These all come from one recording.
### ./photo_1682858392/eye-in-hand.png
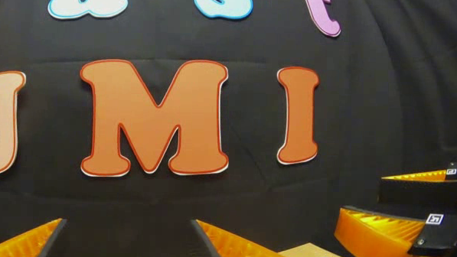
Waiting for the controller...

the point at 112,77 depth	18 inches
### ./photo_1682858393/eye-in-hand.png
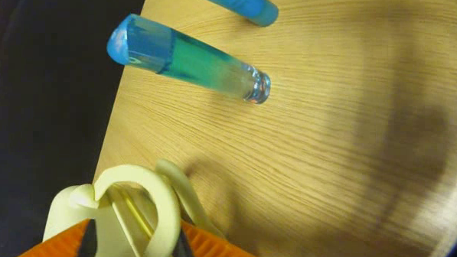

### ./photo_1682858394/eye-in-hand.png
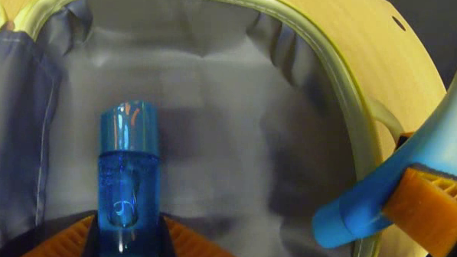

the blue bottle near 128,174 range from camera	5 inches
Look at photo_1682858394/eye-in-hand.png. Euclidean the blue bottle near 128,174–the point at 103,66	5 inches
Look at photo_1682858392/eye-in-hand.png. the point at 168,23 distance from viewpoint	21 inches
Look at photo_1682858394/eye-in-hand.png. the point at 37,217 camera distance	4 inches
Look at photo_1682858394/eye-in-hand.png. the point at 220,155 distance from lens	8 inches
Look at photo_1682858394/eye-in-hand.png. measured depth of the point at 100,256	4 inches
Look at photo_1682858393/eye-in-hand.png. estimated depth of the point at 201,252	4 inches
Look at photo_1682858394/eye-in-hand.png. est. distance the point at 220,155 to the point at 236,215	2 inches
